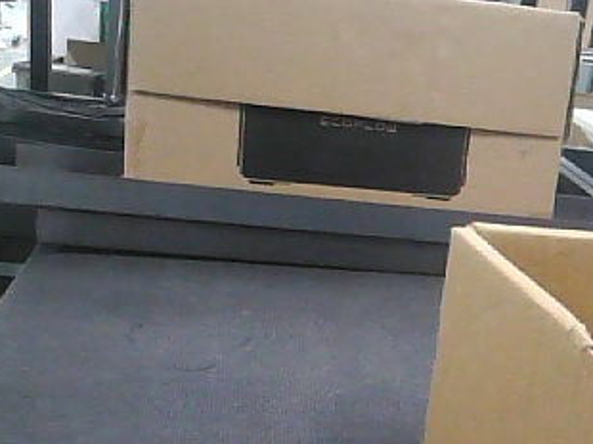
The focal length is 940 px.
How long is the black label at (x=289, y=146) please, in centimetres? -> 27.7 centimetres
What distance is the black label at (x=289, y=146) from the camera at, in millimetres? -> 1094 millimetres
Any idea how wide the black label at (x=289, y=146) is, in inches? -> 3.2 inches
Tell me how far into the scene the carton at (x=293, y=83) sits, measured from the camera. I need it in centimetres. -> 106.8 centimetres
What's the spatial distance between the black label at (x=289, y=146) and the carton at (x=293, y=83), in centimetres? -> 7.2 centimetres
